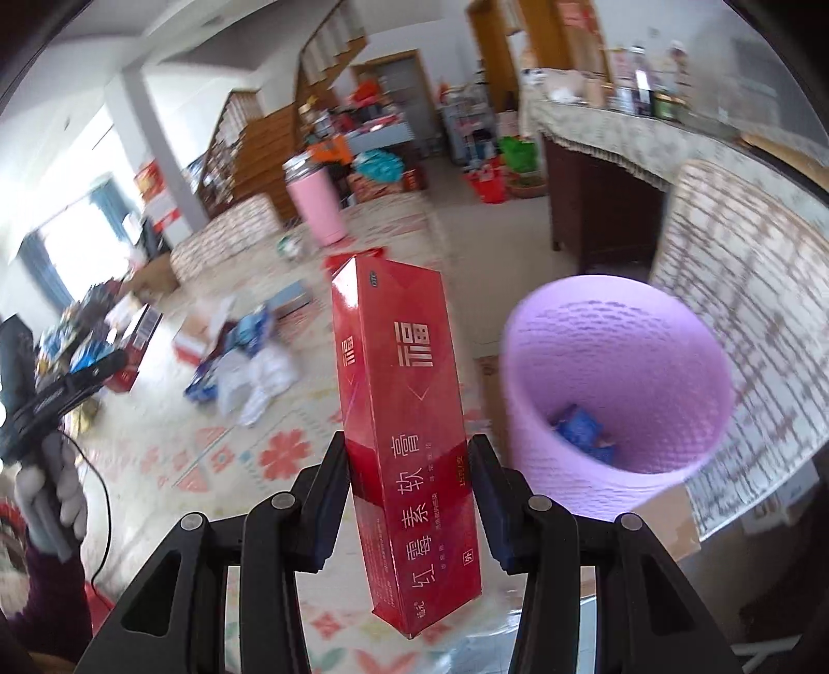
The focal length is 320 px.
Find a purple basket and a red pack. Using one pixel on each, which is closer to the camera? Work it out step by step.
Purple basket: pixel (614, 347), depth ≈ 31.7 cm
Red pack: pixel (395, 356), depth ≈ 10.4 cm
Depths: 10.4 < 31.7
Closer: red pack
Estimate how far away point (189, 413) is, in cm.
34.6
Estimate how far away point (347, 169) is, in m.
2.45
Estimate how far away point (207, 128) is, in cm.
324.5
